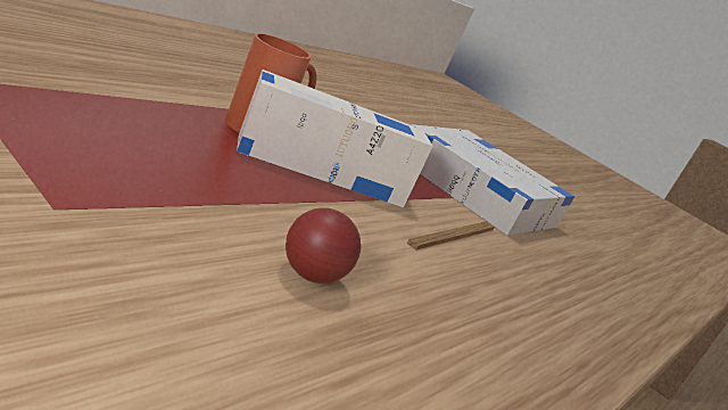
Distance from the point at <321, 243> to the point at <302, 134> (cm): 24 centimeters
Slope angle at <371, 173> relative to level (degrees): 90°
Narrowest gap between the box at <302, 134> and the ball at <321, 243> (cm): 19 centimeters
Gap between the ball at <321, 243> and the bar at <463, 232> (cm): 14 centimeters
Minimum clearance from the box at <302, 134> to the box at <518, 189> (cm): 10 centimeters
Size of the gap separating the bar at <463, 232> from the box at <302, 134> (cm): 6 centimeters
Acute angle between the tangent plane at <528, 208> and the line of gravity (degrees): 1°
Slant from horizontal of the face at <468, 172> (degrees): 90°
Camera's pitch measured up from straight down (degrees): 69°
